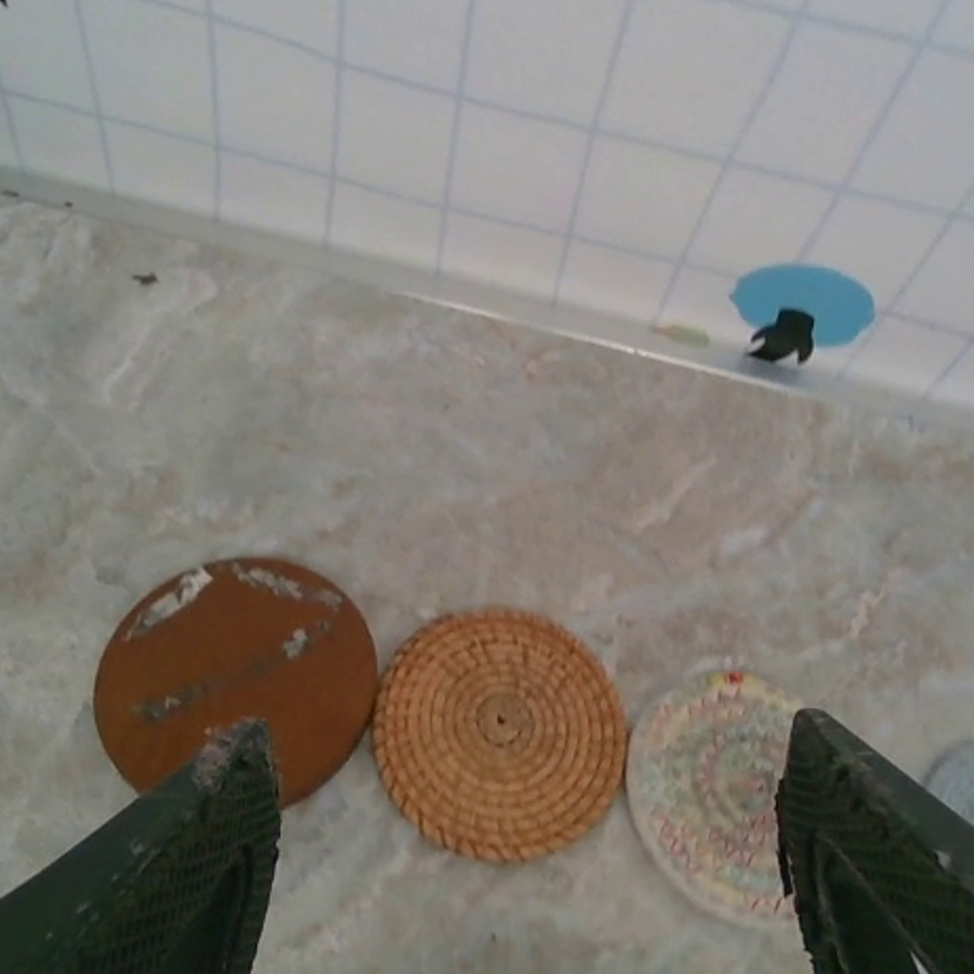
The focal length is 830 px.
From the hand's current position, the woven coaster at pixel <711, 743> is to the right.
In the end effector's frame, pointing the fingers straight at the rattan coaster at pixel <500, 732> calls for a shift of 1 cm to the left and 18 cm down.
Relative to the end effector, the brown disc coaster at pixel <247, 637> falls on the left.
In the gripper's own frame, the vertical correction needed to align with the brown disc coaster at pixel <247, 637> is 14 cm down.
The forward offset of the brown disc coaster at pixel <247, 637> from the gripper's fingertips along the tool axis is 20 cm.
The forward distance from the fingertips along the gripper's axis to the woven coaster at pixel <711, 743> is 19 cm.
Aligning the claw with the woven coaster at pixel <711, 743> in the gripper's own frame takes 8 cm to the right and 19 cm down.
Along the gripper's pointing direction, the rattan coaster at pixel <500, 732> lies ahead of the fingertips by 19 cm.
